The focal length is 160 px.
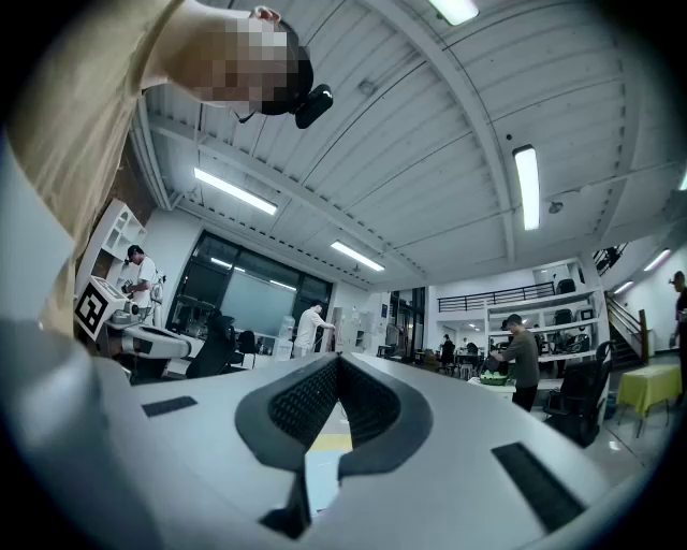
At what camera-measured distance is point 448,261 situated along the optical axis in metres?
3.215

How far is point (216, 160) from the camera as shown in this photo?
5.841 feet

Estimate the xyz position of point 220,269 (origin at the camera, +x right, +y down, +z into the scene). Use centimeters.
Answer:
(-294.2, -5.5, 346.7)

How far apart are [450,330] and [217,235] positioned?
889.8 centimetres

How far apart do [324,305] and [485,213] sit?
4441 millimetres

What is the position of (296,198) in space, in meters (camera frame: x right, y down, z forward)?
(-0.606, -1.013, 2.102)

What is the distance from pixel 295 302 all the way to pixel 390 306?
3385 millimetres

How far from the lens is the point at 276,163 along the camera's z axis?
1828 mm

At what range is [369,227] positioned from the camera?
2.758m

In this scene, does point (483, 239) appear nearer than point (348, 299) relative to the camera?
Yes

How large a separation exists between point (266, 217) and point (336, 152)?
80.81 inches

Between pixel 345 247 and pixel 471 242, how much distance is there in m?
2.298

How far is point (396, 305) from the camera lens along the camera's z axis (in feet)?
19.415

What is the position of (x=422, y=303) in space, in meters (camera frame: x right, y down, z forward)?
(3.406, 1.339, 6.287)

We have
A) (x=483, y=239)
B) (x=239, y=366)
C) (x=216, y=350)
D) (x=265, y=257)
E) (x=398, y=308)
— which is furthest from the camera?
(x=398, y=308)

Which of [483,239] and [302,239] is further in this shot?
[302,239]

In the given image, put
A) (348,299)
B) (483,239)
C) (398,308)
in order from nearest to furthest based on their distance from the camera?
1. (483,239)
2. (348,299)
3. (398,308)

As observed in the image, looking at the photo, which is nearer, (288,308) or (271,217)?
(271,217)

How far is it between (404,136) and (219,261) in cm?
437.9

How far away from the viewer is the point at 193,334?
2.846 metres

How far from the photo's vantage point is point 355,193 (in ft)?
6.999

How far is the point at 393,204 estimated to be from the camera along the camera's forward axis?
2.167 metres

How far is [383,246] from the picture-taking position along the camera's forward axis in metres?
2.999
